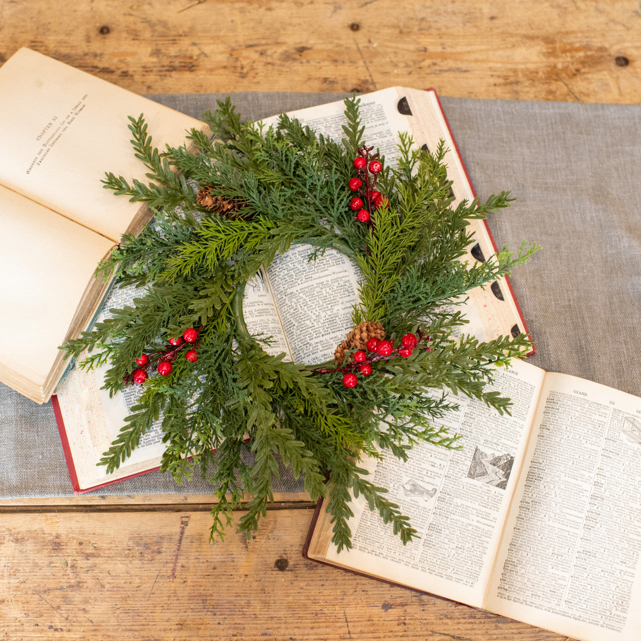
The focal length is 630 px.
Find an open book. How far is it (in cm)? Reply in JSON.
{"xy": [293, 292], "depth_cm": 55.0}
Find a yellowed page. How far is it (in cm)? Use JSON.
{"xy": [448, 497], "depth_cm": 53.1}
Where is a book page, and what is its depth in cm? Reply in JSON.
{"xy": [427, 132], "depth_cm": 60.2}
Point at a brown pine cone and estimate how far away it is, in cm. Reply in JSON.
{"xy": [219, 204], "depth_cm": 50.5}
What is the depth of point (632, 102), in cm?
65.1
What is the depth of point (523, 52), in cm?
65.8
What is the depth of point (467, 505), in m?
0.531
